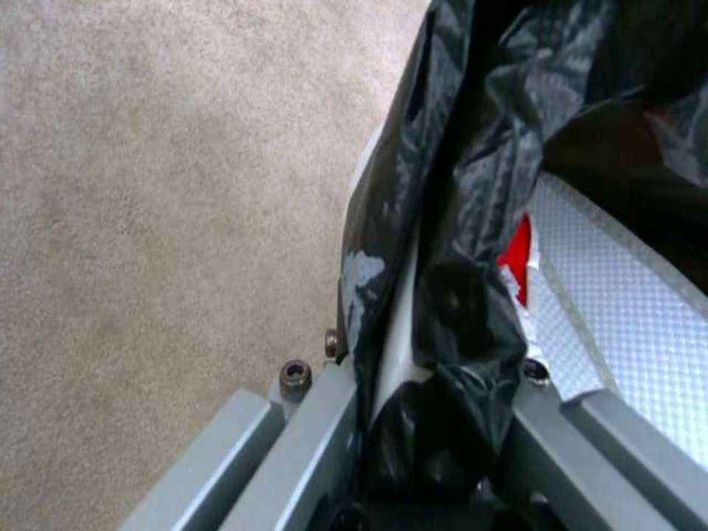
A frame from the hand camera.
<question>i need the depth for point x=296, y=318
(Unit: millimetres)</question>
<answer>454</answer>
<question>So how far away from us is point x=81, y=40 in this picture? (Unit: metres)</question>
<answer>0.409</answer>
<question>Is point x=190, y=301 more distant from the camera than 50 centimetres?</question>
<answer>no</answer>
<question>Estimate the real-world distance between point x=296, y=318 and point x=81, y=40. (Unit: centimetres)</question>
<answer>34.4</answer>
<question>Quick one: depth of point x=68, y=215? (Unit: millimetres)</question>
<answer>345</answer>
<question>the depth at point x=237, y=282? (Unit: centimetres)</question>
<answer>42.4</answer>
